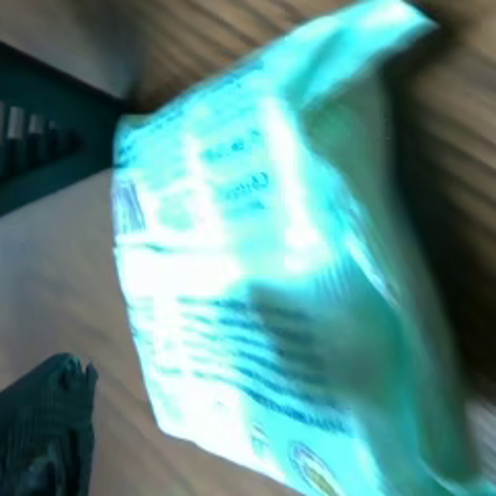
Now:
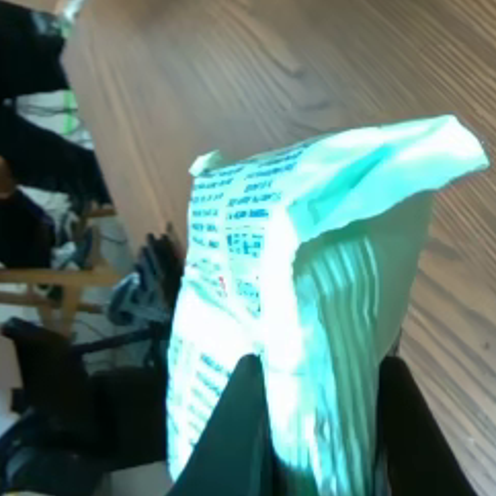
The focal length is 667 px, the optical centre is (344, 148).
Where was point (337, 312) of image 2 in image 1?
moved
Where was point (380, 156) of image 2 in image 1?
moved
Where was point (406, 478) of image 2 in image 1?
on the gripper
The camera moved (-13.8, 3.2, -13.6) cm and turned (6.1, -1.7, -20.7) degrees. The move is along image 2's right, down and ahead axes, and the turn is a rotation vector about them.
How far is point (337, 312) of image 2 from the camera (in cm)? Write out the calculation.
Match in image 1: it moved, so can't triangulate
Depth by eye ≈ 8.0 cm
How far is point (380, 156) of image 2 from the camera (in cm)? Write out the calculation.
Match in image 1: it moved, so can't triangulate
Depth by eye ≈ 9.1 cm
